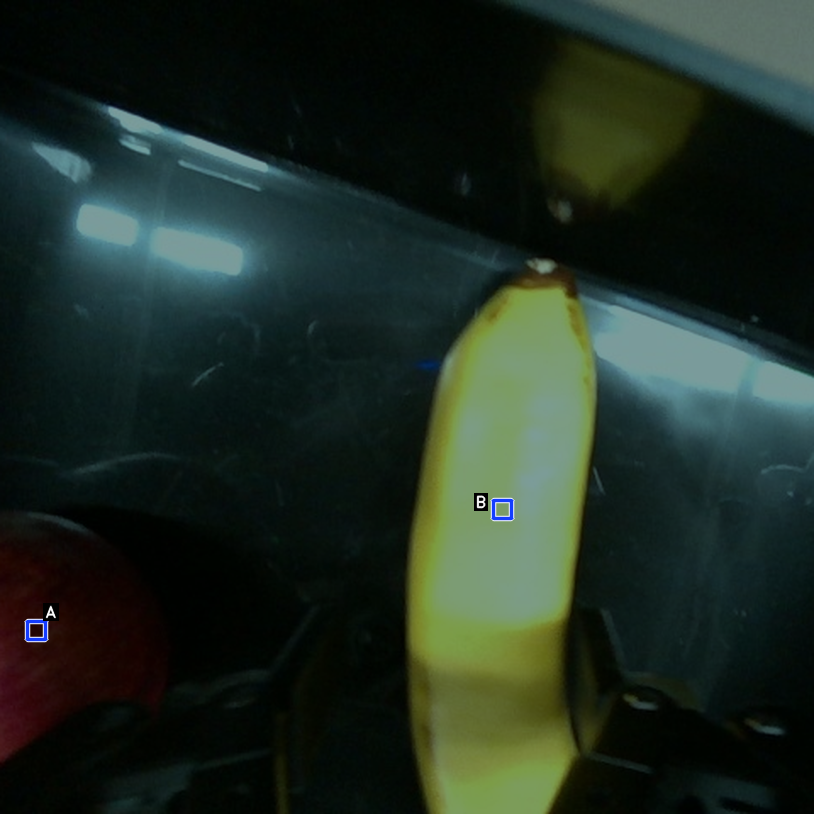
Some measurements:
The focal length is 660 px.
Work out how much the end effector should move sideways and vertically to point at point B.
right by 0.4 inches, up by 1.8 inches
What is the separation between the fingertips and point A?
around 3.5 inches
